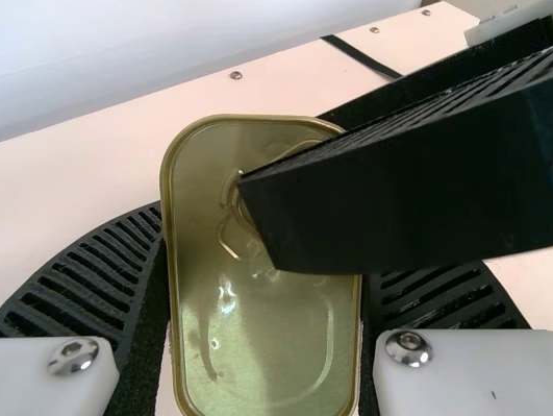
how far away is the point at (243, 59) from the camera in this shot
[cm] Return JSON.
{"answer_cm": 54.2}
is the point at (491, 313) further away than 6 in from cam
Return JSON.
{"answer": false}
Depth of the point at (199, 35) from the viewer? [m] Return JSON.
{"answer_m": 0.481}
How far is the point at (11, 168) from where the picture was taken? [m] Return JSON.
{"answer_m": 0.354}
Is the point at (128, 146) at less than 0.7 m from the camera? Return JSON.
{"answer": true}
